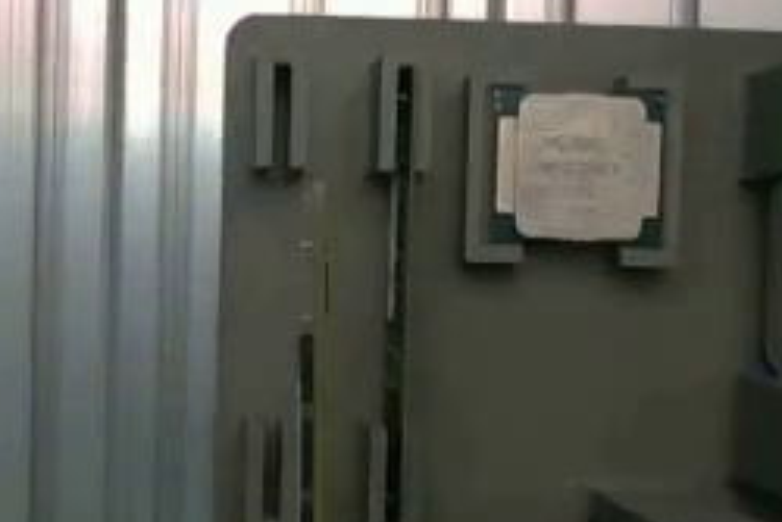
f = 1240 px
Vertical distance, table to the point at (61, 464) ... 0.0 cm
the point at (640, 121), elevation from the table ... 2.2 cm
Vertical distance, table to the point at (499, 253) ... 2.0 cm
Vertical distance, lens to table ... 38.8 cm
